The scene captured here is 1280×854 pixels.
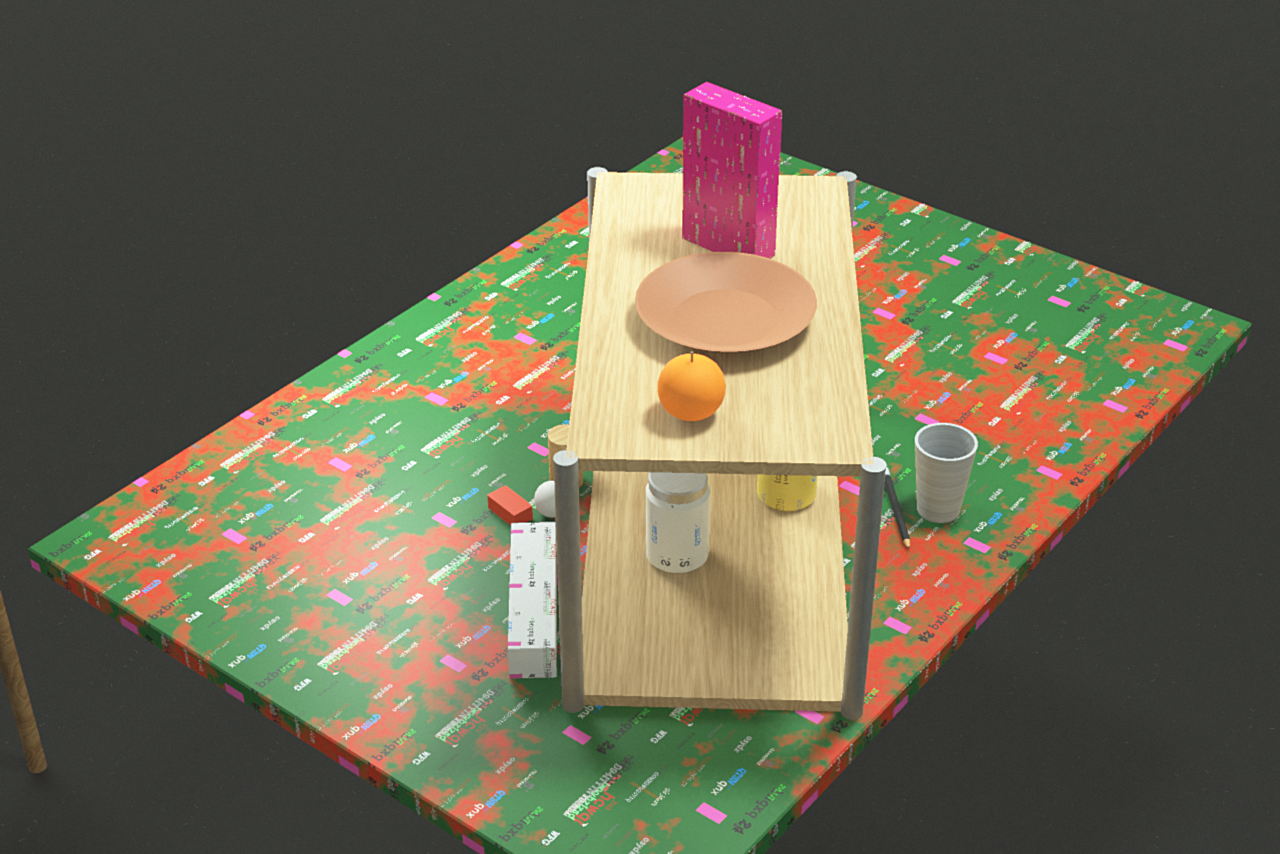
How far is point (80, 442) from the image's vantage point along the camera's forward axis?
12.299ft

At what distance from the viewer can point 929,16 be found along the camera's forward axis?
5.269 m

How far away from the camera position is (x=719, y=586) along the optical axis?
6.604ft

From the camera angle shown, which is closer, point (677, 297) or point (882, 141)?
point (677, 297)

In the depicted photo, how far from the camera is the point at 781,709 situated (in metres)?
1.889

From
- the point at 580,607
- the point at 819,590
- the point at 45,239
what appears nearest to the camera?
the point at 580,607

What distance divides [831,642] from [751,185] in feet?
1.517

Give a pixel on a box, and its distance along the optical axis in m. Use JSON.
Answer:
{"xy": [730, 172], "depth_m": 1.916}

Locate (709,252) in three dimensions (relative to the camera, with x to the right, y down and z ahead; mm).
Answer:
(70, -175, 1942)

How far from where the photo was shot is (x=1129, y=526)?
3539mm

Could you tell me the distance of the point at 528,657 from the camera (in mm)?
1908

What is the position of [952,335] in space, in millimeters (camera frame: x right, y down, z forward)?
(388, -114, 2407)

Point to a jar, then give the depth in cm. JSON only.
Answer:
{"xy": [677, 520], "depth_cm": 197.9}

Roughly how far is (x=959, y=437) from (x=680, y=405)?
491 mm

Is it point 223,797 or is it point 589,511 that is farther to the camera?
point 223,797

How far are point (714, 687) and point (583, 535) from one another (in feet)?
0.924

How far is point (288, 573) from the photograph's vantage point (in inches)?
80.79

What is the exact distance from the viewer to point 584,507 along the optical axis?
2.139 meters

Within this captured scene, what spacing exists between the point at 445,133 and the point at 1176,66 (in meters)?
1.898
